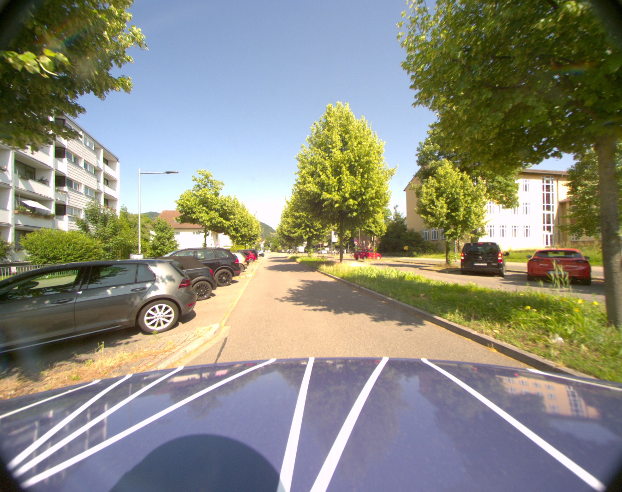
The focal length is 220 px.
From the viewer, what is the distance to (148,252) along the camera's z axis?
102 feet

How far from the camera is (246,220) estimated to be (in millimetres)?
22631

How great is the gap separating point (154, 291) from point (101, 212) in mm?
19389

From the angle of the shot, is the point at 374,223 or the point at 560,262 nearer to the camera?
the point at 560,262

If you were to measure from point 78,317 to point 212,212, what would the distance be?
9.00 meters

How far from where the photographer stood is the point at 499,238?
32.8m

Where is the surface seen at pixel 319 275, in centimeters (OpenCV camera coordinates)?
(40, 157, 1274)

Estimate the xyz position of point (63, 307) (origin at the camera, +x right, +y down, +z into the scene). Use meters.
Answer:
(-3.85, 0.91, 3.38)

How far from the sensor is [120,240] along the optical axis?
17.6 m

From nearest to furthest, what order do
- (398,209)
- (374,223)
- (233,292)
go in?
1. (233,292)
2. (374,223)
3. (398,209)

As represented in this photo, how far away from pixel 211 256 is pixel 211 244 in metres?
48.2

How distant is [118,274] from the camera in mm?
4018

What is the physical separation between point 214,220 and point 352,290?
25.8ft

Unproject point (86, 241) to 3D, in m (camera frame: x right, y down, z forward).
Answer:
(-15.12, -0.44, 14.66)

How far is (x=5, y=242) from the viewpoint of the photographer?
1353cm

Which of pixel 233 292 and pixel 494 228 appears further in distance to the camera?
pixel 494 228

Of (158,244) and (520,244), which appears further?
(520,244)

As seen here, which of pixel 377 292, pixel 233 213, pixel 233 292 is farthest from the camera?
pixel 233 213

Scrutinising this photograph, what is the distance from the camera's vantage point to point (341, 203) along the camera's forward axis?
11039 millimetres

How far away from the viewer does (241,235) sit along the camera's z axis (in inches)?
880

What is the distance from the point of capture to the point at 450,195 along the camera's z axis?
1439 cm

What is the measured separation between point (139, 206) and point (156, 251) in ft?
61.2

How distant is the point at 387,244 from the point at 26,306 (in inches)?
1491
